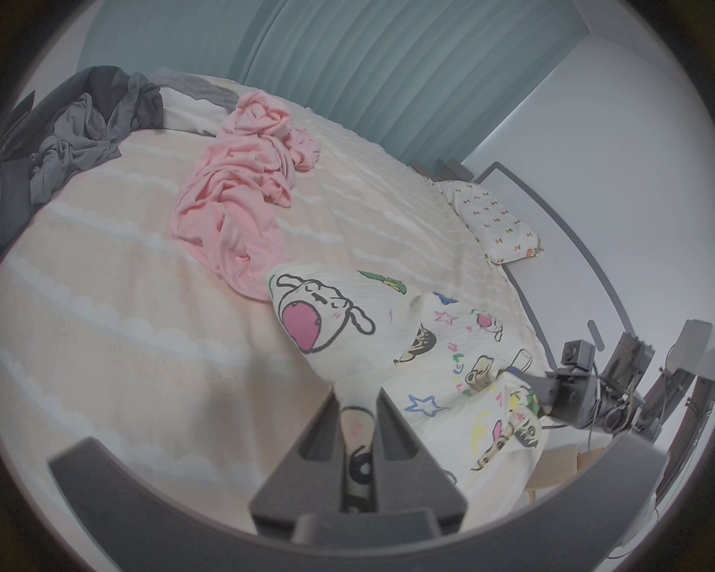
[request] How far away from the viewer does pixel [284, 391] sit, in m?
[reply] Close to 0.121m.
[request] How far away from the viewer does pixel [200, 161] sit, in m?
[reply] Close to 0.156m.
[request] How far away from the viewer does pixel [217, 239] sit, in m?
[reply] Close to 0.130m.
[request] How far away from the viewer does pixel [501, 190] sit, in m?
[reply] Close to 1.003m.
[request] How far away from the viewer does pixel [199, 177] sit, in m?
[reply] Close to 0.147m.
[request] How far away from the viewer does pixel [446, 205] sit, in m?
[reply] Close to 0.892m.
